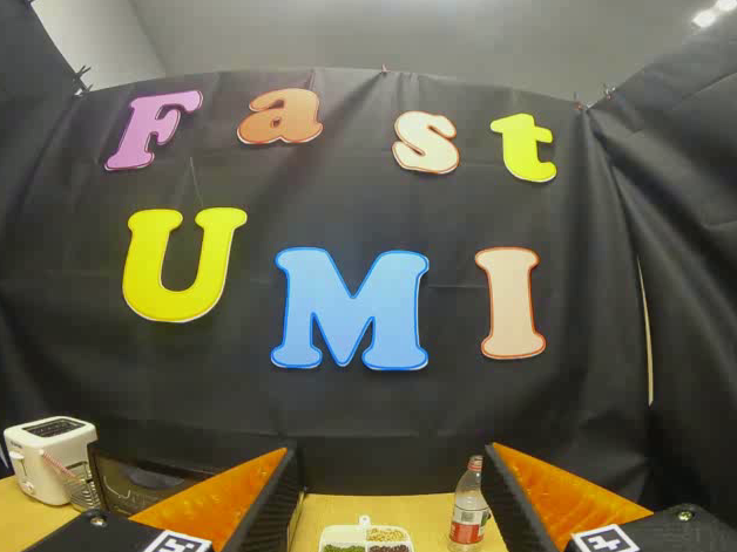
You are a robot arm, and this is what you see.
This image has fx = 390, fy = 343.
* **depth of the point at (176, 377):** 29 in
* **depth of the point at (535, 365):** 30 in
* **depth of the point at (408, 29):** 62 in
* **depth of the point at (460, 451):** 28 in
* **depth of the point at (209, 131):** 36 in
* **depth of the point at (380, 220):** 33 in
